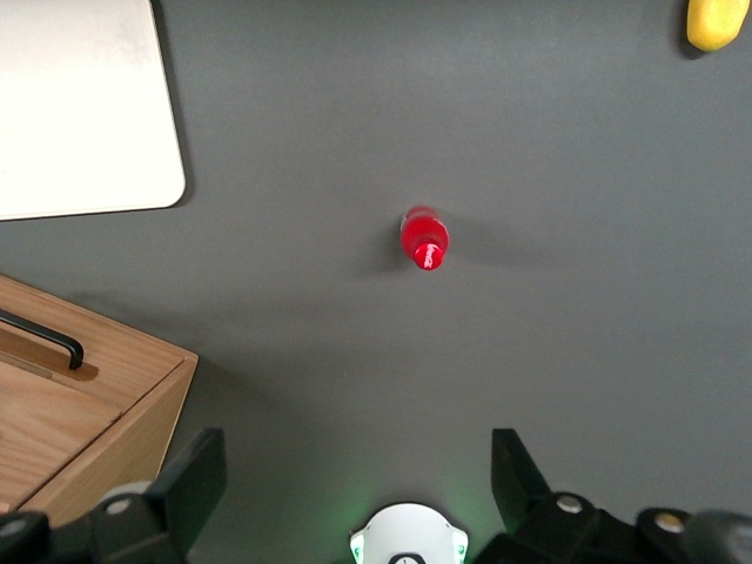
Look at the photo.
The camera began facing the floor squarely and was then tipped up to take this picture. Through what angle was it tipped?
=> 16°
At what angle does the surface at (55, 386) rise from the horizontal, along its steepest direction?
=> 83°
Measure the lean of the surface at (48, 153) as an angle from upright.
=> 89°
